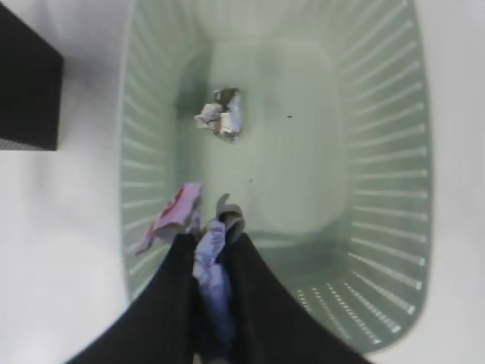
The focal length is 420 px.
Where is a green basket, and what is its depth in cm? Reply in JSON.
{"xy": [382, 184], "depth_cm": 25.7}
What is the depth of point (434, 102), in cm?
30.3
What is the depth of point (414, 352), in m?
0.288
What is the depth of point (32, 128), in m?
0.265
